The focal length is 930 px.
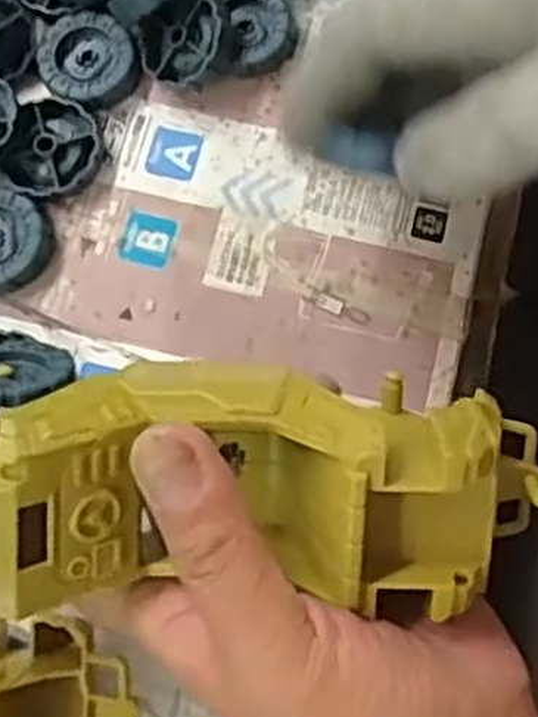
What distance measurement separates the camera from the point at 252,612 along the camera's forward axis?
0.801 feet

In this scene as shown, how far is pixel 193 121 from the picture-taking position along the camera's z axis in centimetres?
37.7

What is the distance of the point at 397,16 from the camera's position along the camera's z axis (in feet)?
0.88

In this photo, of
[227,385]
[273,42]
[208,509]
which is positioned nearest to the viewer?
[208,509]

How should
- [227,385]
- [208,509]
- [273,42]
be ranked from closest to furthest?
1. [208,509]
2. [227,385]
3. [273,42]

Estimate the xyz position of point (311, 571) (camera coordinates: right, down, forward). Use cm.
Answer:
(1.3, 5.7, 27.9)

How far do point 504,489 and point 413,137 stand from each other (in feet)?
0.36

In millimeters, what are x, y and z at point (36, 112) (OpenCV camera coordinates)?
(-92, -98, 371)

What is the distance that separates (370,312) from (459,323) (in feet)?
0.11

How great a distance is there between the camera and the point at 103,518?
0.879 ft

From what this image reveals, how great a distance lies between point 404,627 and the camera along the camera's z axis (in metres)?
0.27

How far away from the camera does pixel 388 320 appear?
36.3 cm

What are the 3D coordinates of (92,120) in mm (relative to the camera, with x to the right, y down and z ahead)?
(-70, -94, 369)

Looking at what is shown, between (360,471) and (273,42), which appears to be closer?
(360,471)

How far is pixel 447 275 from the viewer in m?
0.36

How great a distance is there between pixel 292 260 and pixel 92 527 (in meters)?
0.14

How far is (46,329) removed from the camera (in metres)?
0.37

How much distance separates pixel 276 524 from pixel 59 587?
0.07m

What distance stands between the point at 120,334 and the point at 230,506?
137 millimetres

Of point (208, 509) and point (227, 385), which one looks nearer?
point (208, 509)

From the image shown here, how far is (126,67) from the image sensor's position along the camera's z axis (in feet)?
1.21

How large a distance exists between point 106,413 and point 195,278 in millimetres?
117

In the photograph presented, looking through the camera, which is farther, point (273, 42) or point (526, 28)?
point (273, 42)
